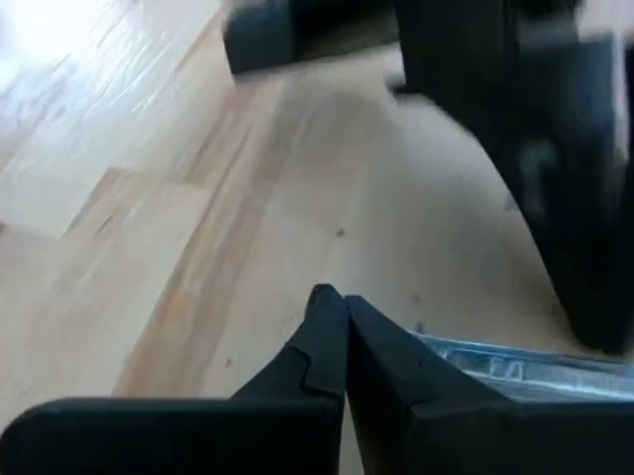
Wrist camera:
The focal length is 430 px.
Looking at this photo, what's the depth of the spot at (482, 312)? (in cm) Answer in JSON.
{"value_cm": 13.0}
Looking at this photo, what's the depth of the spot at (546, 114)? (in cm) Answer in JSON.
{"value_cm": 9.5}
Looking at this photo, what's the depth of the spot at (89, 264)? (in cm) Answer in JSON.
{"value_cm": 14.5}
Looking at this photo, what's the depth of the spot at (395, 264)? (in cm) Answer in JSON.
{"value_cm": 13.9}
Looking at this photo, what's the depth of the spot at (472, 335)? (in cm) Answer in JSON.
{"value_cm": 12.7}
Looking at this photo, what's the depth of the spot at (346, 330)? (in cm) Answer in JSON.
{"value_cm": 8.4}
